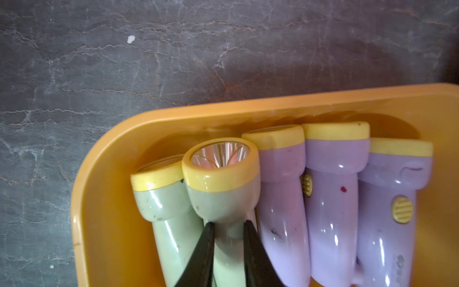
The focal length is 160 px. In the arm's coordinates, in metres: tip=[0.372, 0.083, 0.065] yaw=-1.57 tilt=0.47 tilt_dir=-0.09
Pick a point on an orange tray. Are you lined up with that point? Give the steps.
Orange tray: at (410, 112)
Where the gripper would land: (227, 232)
Offset right in the picture ≈ 0.128 m
Offset up in the picture ≈ 0.070 m
Picture right, in the arm's axes = (cos(yaw), sin(yaw)) = (cos(-1.57), sin(-1.57)) = (0.001, -1.000)
Picture up, in the arm's axes = (-sin(yaw), cos(yaw)) = (1.000, 0.001)
Move = offset right × picture right + offset up × picture up = 0.128 × (0.001, -1.000) + 0.070 × (1.000, 0.001) = (0.070, -0.128) m
Target = tip + move = (0.372, 0.083) + (0.070, -0.128) = (0.442, -0.045) m
Length of the move = √(0.070² + (-0.128)²) = 0.146 m
Lined up (within 0.02 m)? 0.146 ≥ 0.02, so no
